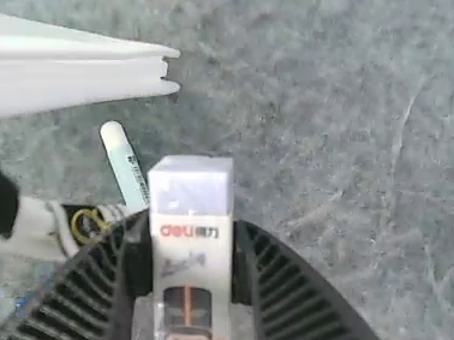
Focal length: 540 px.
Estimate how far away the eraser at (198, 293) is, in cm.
11.8
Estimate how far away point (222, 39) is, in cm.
28.8
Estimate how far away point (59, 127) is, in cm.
28.5
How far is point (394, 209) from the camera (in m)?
0.260
